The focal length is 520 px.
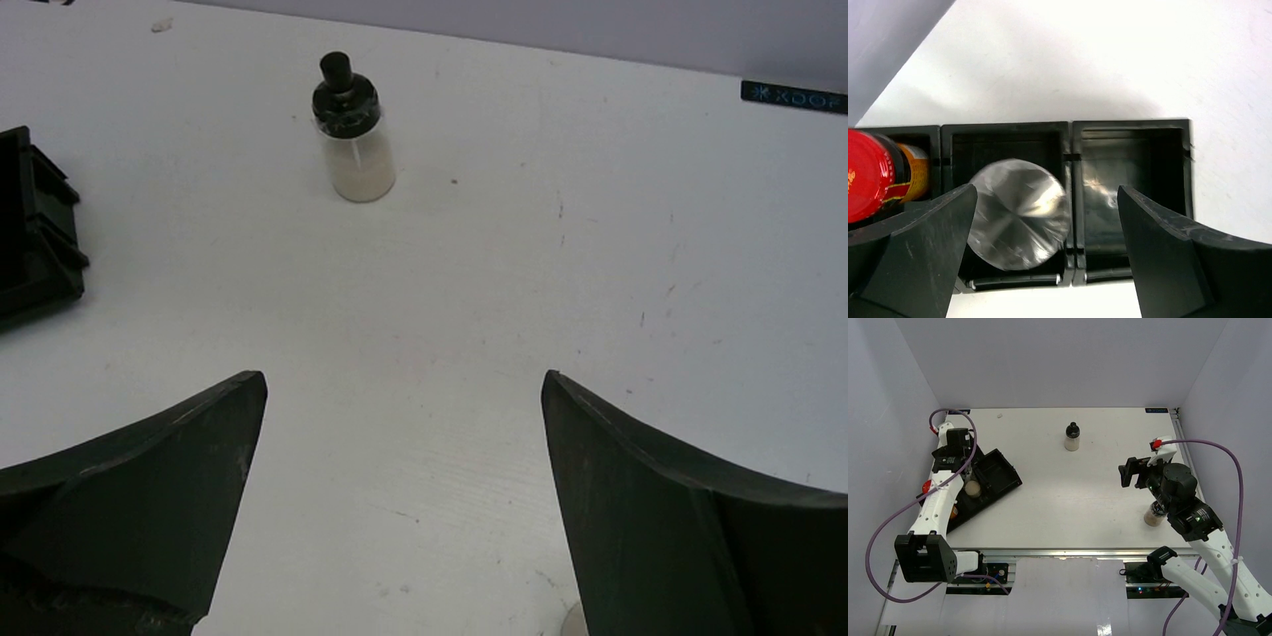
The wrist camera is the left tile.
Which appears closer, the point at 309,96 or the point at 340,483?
the point at 340,483

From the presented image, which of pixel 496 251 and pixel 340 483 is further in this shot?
pixel 496 251

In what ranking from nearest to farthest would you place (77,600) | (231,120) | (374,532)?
(77,600) < (374,532) < (231,120)

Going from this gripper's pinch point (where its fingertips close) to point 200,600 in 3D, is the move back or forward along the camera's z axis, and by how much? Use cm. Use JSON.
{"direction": "back", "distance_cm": 4.0}

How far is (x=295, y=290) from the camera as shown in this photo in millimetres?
493

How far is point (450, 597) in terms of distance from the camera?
1.234ft

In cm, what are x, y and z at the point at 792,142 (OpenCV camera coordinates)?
(38.0, -19.0, 52.9)

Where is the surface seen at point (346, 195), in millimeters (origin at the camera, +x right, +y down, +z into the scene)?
(-79, -132, 525)

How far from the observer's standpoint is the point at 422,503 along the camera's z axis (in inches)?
15.94

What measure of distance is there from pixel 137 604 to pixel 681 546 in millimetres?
86

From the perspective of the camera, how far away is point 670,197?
51.0cm

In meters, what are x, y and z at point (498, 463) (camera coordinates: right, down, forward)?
(0.059, 0.109, 0.414)

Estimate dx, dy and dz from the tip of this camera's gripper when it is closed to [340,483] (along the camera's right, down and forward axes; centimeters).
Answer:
(-6.0, 10.9, 26.6)

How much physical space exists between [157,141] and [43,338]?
9.92 inches

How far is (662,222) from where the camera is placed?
498mm

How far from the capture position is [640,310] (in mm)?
461

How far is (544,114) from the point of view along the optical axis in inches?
22.29

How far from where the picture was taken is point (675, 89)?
571 mm

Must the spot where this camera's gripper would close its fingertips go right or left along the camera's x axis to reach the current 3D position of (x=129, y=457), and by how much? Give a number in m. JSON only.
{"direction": "left", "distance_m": 0.042}

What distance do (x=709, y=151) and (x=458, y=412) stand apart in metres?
0.380

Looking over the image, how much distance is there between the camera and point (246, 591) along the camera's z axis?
15.20 inches

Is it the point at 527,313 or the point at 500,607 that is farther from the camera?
the point at 527,313

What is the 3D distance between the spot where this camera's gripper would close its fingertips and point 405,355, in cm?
30.9

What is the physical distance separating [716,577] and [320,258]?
0.475 m

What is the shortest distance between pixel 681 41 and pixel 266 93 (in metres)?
0.476

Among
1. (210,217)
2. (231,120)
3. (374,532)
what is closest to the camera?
(374,532)

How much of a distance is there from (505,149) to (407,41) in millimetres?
211
